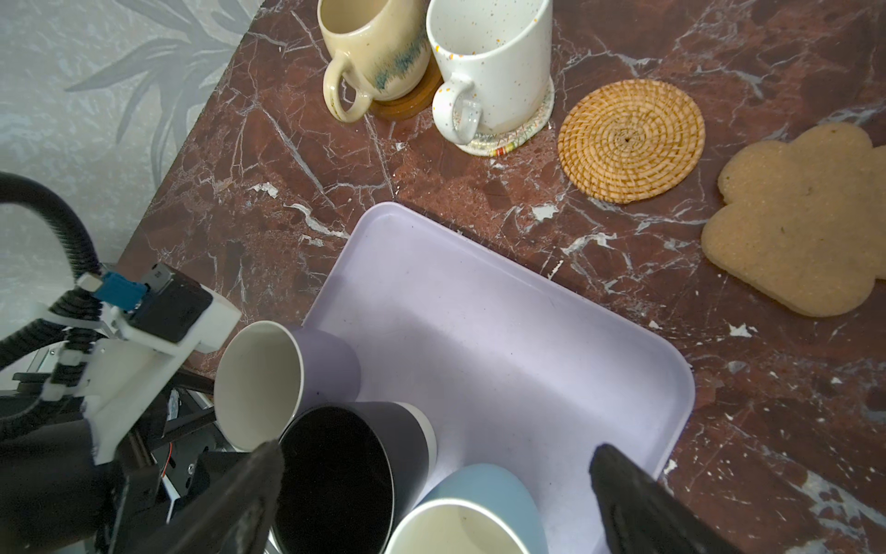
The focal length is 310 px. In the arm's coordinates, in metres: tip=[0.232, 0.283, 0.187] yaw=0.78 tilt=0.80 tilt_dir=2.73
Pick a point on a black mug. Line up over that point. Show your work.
Black mug: at (335, 480)
Spot straight below the gripper: (505, 401)
Offset right in the picture ≈ -0.124 m
Offset up in the picture ≈ -0.052 m
Picture right, in the arm's axes = (cos(yaw), sin(yaw)) = (cos(0.78), sin(0.78)) = (0.711, 0.703)
Picture up, in the arm's axes = (-sin(yaw), cos(yaw)) = (-0.703, 0.711)
Move = offset right · picture right + offset up · picture up = -0.124 · (0.711, 0.703) + (-0.052) · (-0.703, 0.711) = (-0.052, -0.124) m
Target = tip + move = (0.232, 0.283) + (-0.052, -0.124) = (0.180, 0.159) m
Distance to move = √((-0.052)² + (-0.124)²) = 0.134 m
Lined up already (within 0.02 m)? 0.134 ≥ 0.02, so no
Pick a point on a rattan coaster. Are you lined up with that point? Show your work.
Rattan coaster: at (632, 140)
Spot straight below the gripper: (505, 401)
Offset right in the picture ≈ 0.117 m
Offset up in the picture ≈ 0.197 m
Picture right, in the arm's axes = (cos(yaw), sin(yaw)) = (cos(0.78), sin(0.78)) = (0.711, 0.703)
Picture up, in the arm's axes = (-sin(yaw), cos(yaw)) = (-0.703, 0.711)
Move = offset right · picture right + offset up · picture up = 0.117 · (0.711, 0.703) + 0.197 · (-0.703, 0.711) = (-0.055, 0.222) m
Target = tip + move = (0.232, 0.283) + (-0.055, 0.222) = (0.177, 0.505) m
Distance to move = √((-0.055)² + 0.222²) = 0.229 m
Lined up (within 0.02 m)? 0.229 ≥ 0.02, so no
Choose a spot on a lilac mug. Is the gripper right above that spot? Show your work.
Lilac mug: at (331, 359)
Spot straight below the gripper: (505, 401)
Offset right in the picture ≈ -0.136 m
Offset up in the picture ≈ 0.032 m
Picture right, in the arm's axes = (cos(yaw), sin(yaw)) = (cos(0.78), sin(0.78)) = (0.711, 0.703)
Picture up, in the arm's axes = (-sin(yaw), cos(yaw)) = (-0.703, 0.711)
Move = offset right · picture right + offset up · picture up = -0.136 · (0.711, 0.703) + 0.032 · (-0.703, 0.711) = (-0.119, -0.073) m
Target = tip + move = (0.232, 0.283) + (-0.119, -0.073) = (0.113, 0.210) m
Distance to move = √((-0.119)² + (-0.073)²) = 0.140 m
Lined up (within 0.02 m)? 0.140 ≥ 0.02, so no
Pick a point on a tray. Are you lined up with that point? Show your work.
Tray: at (504, 345)
Spot straight below the gripper: (505, 401)
Offset right in the picture ≈ 0.000 m
Offset up in the picture ≈ 0.042 m
Picture right, in the arm's axes = (cos(yaw), sin(yaw)) = (cos(0.78), sin(0.78)) = (0.711, 0.703)
Picture up, in the arm's axes = (-sin(yaw), cos(yaw)) = (-0.703, 0.711)
Move = offset right · picture right + offset up · picture up = 0.000 · (0.711, 0.703) + 0.042 · (-0.703, 0.711) = (-0.030, 0.030) m
Target = tip + move = (0.232, 0.283) + (-0.030, 0.030) = (0.202, 0.313) m
Distance to move = √((-0.030)² + 0.030²) = 0.042 m
Lined up (within 0.02 m)? 0.042 ≥ 0.02, so no
